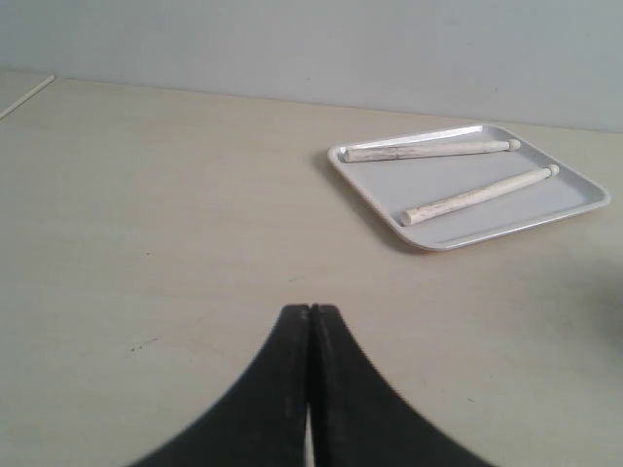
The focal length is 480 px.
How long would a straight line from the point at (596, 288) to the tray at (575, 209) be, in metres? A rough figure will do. 0.11
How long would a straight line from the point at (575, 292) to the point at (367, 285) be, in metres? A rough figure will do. 0.17
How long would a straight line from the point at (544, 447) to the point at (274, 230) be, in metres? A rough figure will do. 0.25
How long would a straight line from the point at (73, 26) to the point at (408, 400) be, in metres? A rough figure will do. 0.61
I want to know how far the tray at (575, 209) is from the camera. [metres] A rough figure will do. 0.48
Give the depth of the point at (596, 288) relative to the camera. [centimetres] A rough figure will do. 39
